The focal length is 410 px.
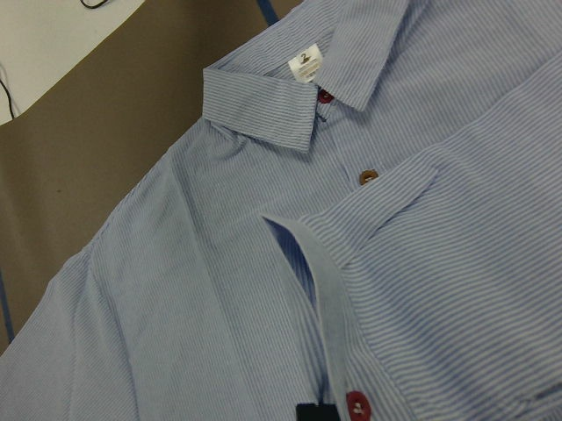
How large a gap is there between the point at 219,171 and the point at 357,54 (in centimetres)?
13.9

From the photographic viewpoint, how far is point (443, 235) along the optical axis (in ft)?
0.798

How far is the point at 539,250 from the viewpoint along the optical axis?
226 millimetres

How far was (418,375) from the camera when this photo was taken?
0.680 ft

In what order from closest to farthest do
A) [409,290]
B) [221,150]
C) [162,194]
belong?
[409,290] < [221,150] < [162,194]

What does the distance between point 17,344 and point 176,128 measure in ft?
0.938

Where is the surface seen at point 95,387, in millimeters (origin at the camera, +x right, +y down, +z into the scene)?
(-169, 162, 367)

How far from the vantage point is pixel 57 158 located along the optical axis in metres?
0.426

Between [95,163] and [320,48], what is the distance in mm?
245

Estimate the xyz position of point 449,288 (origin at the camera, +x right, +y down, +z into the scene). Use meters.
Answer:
(0.092, 0.044, 0.224)

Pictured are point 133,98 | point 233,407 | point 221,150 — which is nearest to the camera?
point 233,407

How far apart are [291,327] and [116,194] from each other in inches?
8.53

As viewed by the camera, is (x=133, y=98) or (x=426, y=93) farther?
(x=133, y=98)

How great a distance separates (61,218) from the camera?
41.4cm

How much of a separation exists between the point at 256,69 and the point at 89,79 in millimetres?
201

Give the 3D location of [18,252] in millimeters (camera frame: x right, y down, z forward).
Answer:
(-284, 46, 436)

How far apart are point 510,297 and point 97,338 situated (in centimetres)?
33.8

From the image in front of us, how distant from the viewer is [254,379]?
287 mm

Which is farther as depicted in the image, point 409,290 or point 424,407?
point 409,290

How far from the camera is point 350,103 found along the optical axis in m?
0.280

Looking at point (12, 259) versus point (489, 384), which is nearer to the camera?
point (489, 384)

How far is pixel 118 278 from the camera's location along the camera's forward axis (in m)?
0.371

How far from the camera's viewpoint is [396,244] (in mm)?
245
